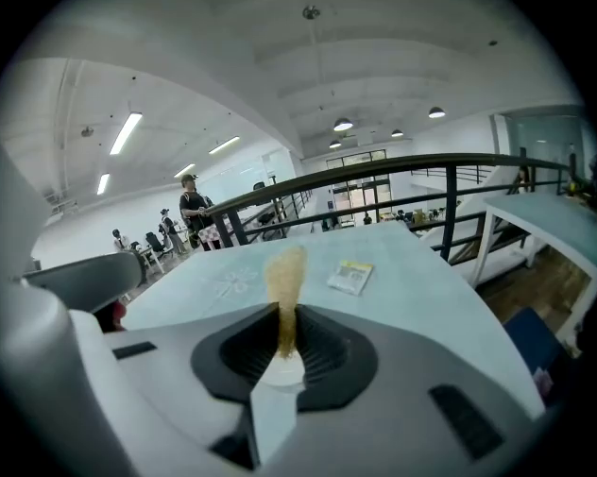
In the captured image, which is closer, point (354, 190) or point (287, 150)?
point (287, 150)

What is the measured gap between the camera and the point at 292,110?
3.218 metres

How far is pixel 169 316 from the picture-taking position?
31.1cm

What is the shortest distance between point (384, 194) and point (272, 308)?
21.416ft

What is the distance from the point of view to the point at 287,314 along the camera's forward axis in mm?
100

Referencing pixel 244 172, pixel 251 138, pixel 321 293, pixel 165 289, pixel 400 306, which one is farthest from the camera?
pixel 244 172

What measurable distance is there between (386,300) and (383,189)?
250.08 inches

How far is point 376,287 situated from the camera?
0.919 feet

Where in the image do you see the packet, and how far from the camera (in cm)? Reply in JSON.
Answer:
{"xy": [350, 274], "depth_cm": 33.4}

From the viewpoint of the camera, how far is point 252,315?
0.275 ft

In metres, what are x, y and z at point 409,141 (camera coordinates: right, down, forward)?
(4.275, -3.660, 4.062)

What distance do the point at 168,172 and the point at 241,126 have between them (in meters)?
3.446

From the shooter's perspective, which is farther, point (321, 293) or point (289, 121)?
point (289, 121)

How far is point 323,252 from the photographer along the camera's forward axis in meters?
0.472

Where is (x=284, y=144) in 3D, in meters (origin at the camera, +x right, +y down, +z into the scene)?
(-0.345, -2.556, 3.421)

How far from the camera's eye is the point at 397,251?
363 mm

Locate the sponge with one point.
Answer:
[285,271]

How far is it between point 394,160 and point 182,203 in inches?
98.47

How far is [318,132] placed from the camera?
15.534 ft
